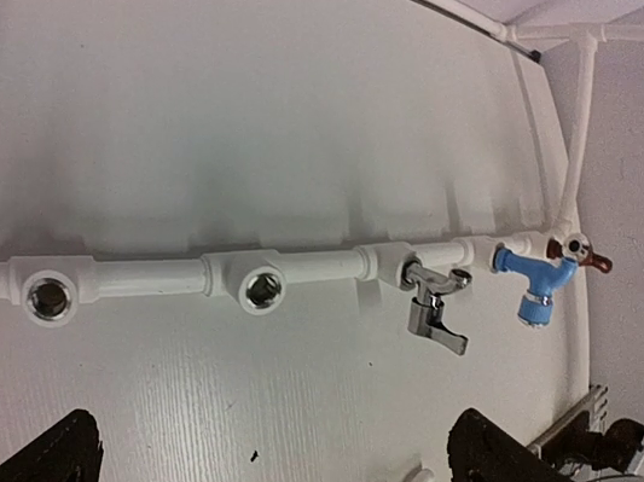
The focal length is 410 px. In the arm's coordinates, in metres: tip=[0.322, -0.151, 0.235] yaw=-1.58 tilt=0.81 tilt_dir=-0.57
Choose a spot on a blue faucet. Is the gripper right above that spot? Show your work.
Blue faucet: at (547, 277)
Going straight down, the gripper lands at: (131, 350)
Offset right in the image ≈ 0.376 m
Offset up in the image ≈ 0.056 m
Image right, in the arm's axes = (cos(yaw), sin(yaw)) = (cos(-1.58), sin(-1.58)) = (-0.009, -1.000)
Image up, in the arm's axes = (-sin(yaw), cos(yaw)) = (1.000, -0.009)
Move = offset right × image right + offset up × image up = 0.376 × (-0.009, -1.000) + 0.056 × (1.000, -0.009) = (0.053, -0.377) m
Goal = tip + move = (0.322, -0.151) + (0.053, -0.377) = (0.375, -0.528) m
Length of the move = √(0.053² + (-0.377)²) = 0.381 m
Lined up (within 0.02 m)? 0.381 ≥ 0.02, so no
